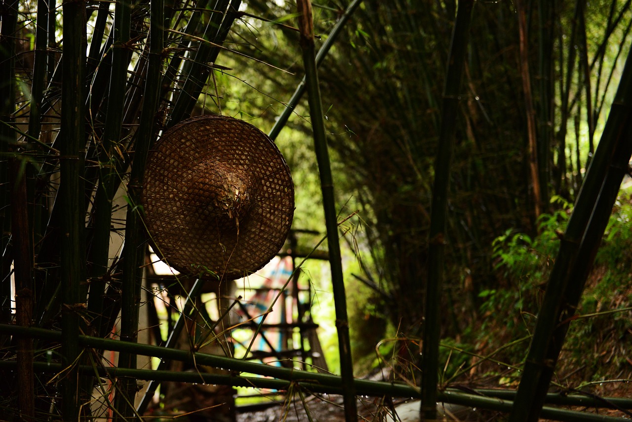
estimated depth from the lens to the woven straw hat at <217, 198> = 210.8 centimeters
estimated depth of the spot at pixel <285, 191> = 220.9 centimeters
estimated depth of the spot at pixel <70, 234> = 187.0 centimeters
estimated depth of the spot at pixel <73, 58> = 185.4 centimeters
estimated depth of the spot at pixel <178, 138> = 208.1 centimeters
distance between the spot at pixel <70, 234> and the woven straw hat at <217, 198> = 39.9 centimeters
